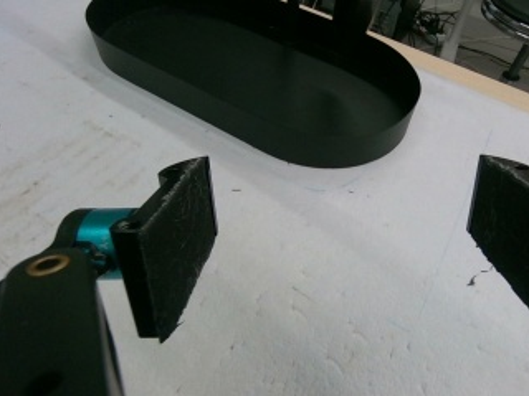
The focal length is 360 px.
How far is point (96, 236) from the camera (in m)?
0.080
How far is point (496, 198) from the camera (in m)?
0.100
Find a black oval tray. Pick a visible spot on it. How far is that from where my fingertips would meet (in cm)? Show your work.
Where the fingertips would meet: at (342, 218), depth ≈ 11.2 cm
Black oval tray: at (283, 75), depth ≈ 31.8 cm
Forward = object depth − fingertip depth = 31.8 − 11.2 = 20.6 cm
Right of the fingertips ≈ -3.5 cm
Down from the fingertips ≈ -11.5 cm
Distance = √(forward² + right² + down²) = √(20.6² + (-3.5)² + (-11.5)²) = 23.9 cm
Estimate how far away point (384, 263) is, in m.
0.208
